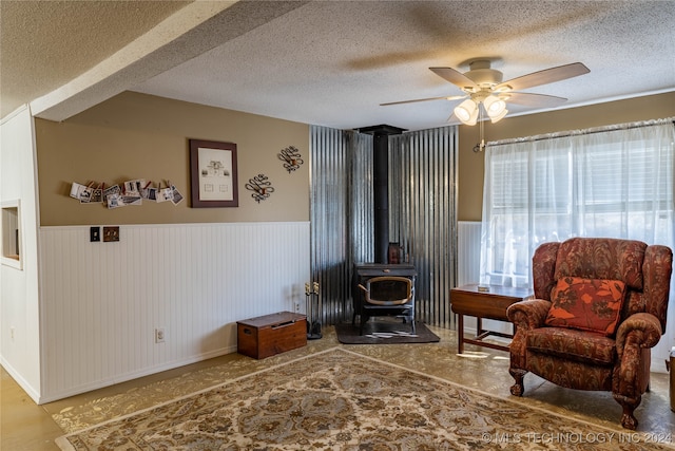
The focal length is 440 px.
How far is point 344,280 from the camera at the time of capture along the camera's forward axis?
5375 millimetres

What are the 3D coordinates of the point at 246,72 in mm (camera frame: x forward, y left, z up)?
(3055, 638, 1070)

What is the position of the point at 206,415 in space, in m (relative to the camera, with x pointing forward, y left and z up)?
(2.84, 0.85, -1.23)

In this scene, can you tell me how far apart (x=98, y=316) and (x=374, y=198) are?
309 cm

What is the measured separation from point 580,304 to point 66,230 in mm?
3759

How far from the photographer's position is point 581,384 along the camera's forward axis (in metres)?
2.82

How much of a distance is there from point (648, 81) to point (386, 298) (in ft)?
9.68

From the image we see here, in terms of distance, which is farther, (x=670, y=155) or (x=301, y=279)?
(x=301, y=279)

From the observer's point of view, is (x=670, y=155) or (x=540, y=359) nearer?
(x=540, y=359)

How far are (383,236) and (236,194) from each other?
1832 millimetres

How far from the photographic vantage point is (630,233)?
149 inches

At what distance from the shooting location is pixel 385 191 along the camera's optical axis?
5137 millimetres

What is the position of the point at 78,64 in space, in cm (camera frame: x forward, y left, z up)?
(244, 145, 90)

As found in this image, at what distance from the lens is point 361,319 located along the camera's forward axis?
475cm

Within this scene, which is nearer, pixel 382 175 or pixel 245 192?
pixel 245 192

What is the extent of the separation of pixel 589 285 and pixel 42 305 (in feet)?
12.9

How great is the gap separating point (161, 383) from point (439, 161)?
3.64m

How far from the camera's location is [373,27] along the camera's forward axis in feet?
7.64

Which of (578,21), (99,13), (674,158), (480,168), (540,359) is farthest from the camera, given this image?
(480,168)

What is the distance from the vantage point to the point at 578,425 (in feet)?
8.83

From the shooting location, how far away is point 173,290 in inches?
149

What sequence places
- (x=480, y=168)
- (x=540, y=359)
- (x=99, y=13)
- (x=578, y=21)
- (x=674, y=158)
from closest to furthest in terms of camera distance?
(x=99, y=13), (x=578, y=21), (x=540, y=359), (x=674, y=158), (x=480, y=168)

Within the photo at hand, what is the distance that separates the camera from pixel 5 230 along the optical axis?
378cm
